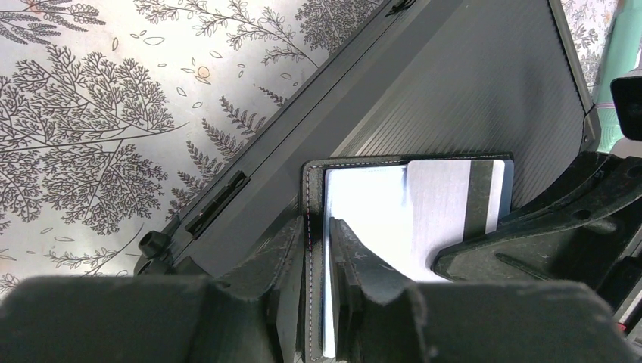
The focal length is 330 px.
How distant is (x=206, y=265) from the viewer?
0.140 m

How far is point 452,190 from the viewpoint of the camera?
0.177 m

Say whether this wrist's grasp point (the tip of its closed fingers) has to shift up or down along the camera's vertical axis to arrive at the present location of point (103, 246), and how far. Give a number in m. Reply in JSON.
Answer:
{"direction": "down", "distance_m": 0.020}

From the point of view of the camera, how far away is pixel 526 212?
0.619 feet

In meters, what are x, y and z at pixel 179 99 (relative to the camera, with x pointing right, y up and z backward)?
(-0.091, 0.054, -0.206)

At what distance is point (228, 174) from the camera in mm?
204

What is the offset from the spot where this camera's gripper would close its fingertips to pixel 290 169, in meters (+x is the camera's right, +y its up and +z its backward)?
(-0.013, 0.026, -0.001)

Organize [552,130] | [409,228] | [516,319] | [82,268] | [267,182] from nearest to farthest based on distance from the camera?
1. [516,319]
2. [267,182]
3. [409,228]
4. [82,268]
5. [552,130]

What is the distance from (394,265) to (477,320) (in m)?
0.149

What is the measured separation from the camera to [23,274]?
182 mm

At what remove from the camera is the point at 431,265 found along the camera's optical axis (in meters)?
0.184

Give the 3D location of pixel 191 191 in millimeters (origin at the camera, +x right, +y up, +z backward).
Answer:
(-89, -5, -220)

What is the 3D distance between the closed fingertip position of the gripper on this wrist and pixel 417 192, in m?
0.059

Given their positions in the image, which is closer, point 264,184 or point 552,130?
point 264,184

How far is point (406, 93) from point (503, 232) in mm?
93

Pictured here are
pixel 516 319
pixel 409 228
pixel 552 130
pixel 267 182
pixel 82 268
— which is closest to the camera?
pixel 516 319

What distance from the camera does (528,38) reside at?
21.4cm

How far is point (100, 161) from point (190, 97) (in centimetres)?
6.5

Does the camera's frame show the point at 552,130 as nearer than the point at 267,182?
No

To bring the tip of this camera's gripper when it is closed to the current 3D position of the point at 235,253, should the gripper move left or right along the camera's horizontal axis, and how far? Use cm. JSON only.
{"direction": "left", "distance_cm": 3.6}

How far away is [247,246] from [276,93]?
0.441 ft

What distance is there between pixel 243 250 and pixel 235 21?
6.17 inches

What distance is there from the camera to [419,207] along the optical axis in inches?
6.87

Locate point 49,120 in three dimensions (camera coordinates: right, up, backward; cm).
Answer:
(-14.9, 3.5, -17.5)

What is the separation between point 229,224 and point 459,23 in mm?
166

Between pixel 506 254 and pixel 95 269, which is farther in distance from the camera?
pixel 95 269

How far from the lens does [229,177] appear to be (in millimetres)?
200
